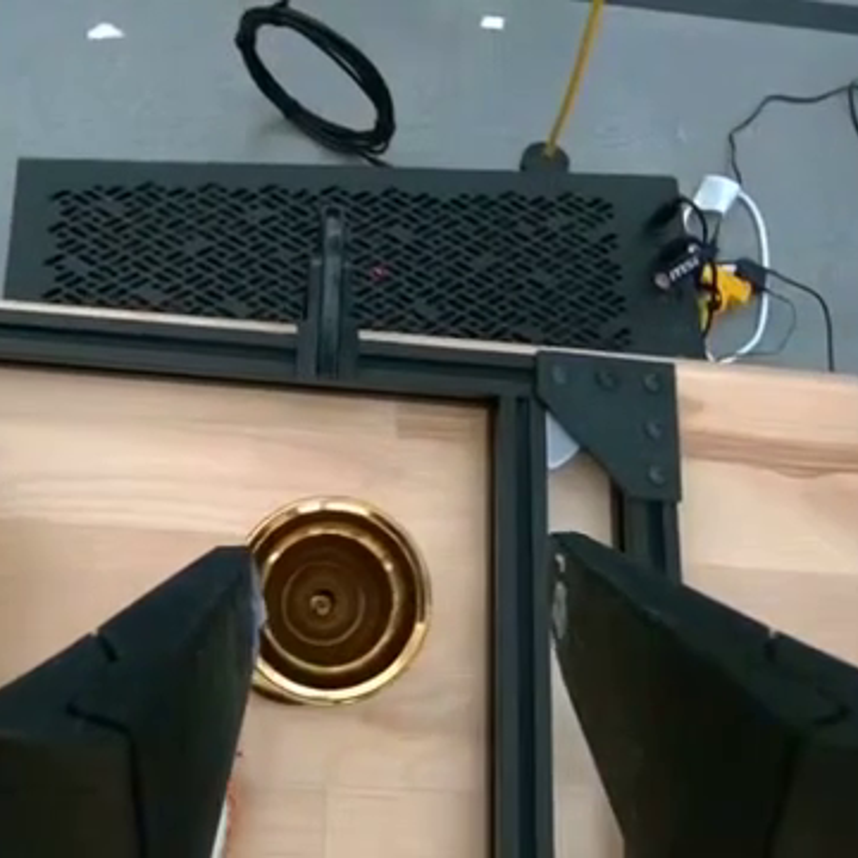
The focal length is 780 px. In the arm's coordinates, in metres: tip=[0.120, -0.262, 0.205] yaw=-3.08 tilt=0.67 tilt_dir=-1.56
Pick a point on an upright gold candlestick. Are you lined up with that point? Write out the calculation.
Upright gold candlestick: pixel (334, 601)
Where the gripper would land if it went straight down: (334, 645)
Gap right in the picture ≈ 0.000 m
Gap up in the picture ≈ 0.017 m
Picture right, in the arm's axes = (cos(yaw), sin(yaw)) = (cos(-3.08), sin(-3.08)) = (-0.998, -0.062)
Picture up, in the arm's axes = (-sin(yaw), cos(yaw)) = (0.062, -0.998)
Move = gap right × picture right + gap up × picture up = 0.000 × (-0.998, -0.062) + 0.017 × (0.062, -0.998) = (0.001, -0.017) m
New position = tip + move = (0.120, -0.262) + (0.001, -0.017) = (0.121, -0.279) m
Distance to move = √(0.001² + (-0.017)²) = 0.017 m
Lined up (within 0.02 m)? 0.017 < 0.02, so yes
